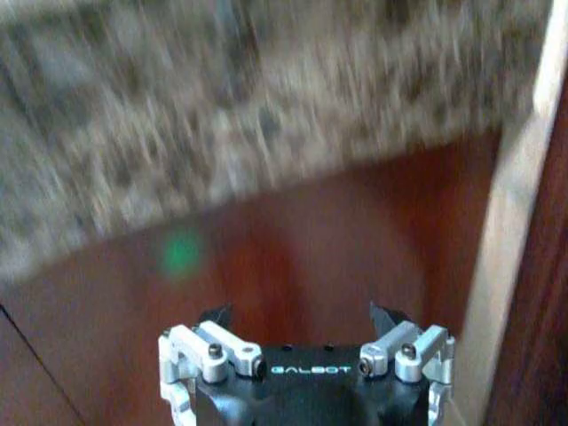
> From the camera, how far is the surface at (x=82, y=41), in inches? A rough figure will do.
Depth: 11in.
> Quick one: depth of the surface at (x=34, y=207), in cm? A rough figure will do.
The depth is 33cm.
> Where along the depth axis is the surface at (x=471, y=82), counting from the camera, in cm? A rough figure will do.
The depth is 38cm.
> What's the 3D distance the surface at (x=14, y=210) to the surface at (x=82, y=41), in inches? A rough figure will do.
They're about 7in apart.
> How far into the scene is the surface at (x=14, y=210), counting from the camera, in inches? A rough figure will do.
13in from the camera.
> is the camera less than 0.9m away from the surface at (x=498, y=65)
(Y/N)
Y
